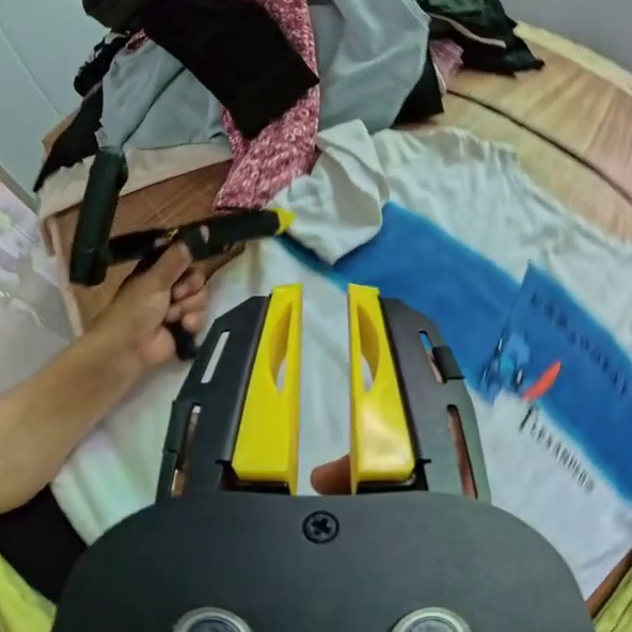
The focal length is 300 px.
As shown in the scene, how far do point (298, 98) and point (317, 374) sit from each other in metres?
0.375

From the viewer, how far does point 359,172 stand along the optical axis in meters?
0.348

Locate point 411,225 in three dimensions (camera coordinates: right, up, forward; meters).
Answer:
(0.117, 0.109, 0.340)

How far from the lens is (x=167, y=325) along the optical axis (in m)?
0.265

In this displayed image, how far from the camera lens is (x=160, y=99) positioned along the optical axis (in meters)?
0.417

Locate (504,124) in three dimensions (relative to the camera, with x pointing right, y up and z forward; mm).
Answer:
(334, 334, 392)

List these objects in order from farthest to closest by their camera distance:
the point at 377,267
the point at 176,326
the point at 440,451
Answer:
the point at 377,267, the point at 176,326, the point at 440,451

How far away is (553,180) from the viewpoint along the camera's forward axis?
336 millimetres

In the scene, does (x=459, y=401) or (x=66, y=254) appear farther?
(x=66, y=254)

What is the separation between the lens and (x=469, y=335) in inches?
11.11

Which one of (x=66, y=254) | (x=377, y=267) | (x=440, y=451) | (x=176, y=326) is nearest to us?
(x=440, y=451)

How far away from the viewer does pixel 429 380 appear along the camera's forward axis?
0.078 metres

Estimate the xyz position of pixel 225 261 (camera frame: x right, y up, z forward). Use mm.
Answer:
(-111, 67, 352)

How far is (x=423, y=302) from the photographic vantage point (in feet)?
0.999

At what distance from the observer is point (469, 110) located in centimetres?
41.7

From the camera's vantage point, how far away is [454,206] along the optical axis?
0.342m

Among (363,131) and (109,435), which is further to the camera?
(363,131)

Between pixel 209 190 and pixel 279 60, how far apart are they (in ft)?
0.743

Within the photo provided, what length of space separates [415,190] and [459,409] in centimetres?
35.7

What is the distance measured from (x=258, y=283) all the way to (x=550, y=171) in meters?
0.472

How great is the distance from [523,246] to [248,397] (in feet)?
1.231

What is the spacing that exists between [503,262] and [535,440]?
20.1cm

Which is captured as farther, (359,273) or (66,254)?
(66,254)
